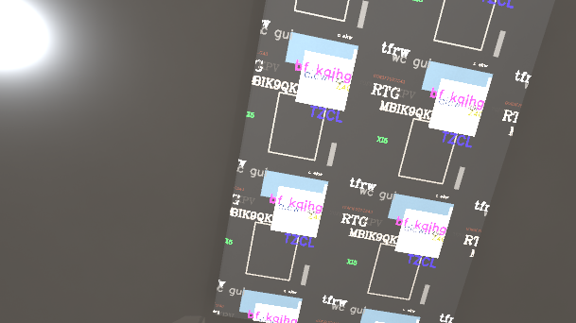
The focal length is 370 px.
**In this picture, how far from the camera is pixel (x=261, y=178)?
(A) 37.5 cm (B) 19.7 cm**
B

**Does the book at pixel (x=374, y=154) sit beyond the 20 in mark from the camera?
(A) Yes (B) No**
B

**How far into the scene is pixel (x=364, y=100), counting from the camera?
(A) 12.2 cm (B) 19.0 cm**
B

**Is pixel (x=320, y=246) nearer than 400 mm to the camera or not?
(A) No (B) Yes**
B

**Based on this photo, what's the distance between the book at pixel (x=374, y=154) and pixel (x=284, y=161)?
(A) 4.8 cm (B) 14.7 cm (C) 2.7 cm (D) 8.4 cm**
A

